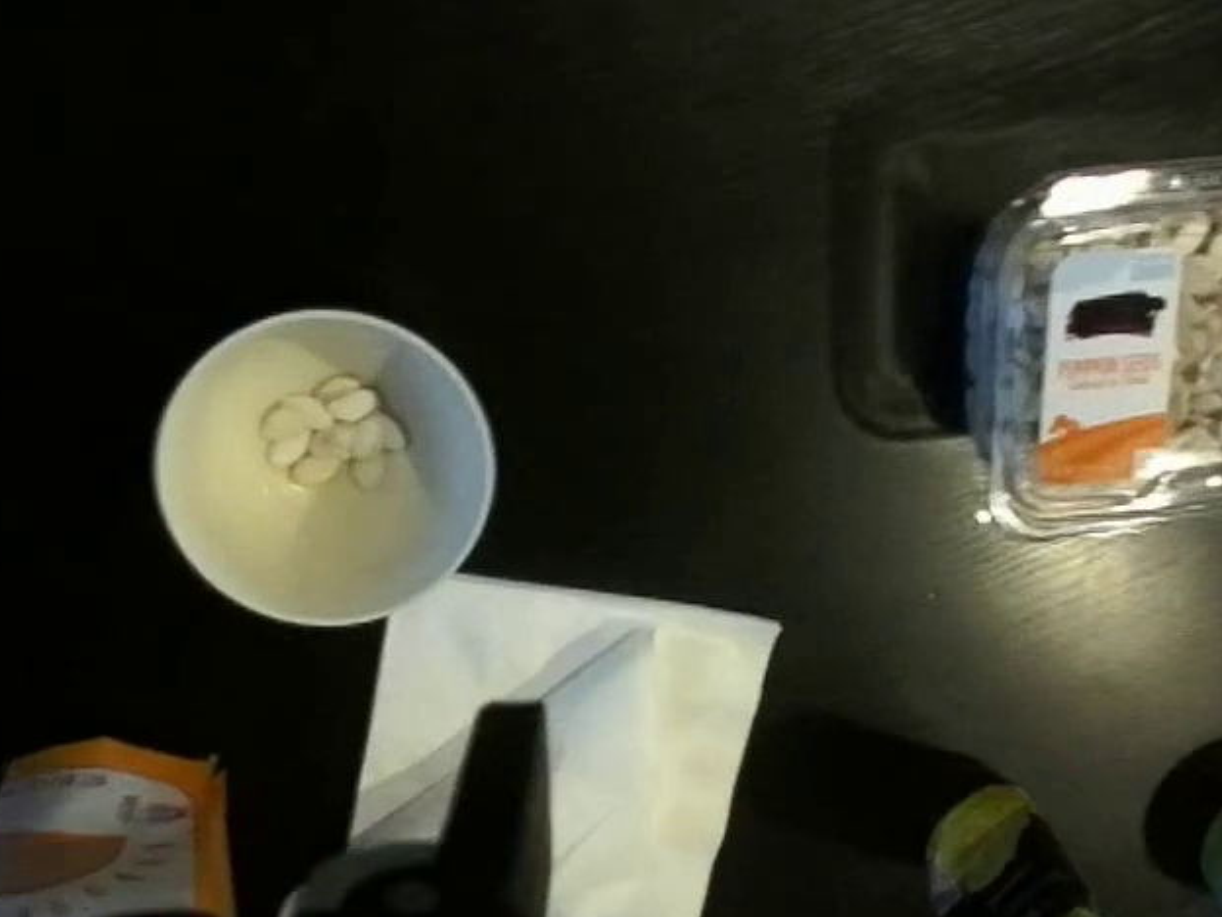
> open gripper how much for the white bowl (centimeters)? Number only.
11.7
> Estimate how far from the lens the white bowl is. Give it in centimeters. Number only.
54.8
